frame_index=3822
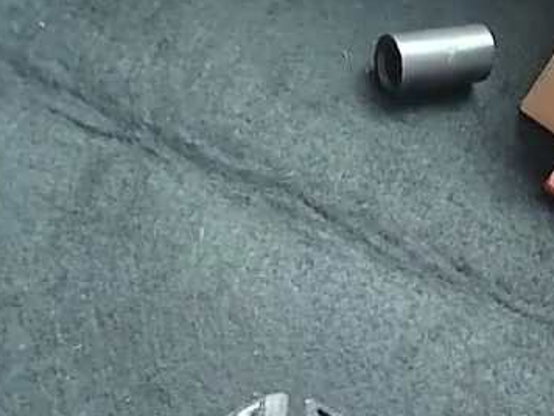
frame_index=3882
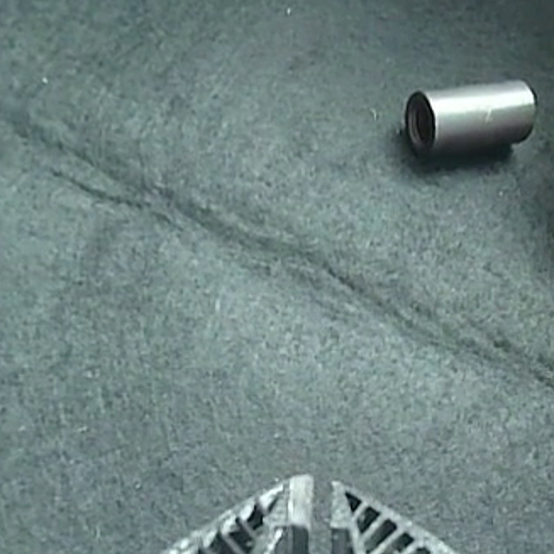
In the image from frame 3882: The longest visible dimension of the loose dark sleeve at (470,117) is 3.8 cm.
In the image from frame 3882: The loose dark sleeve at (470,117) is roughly 2.0 cm across.
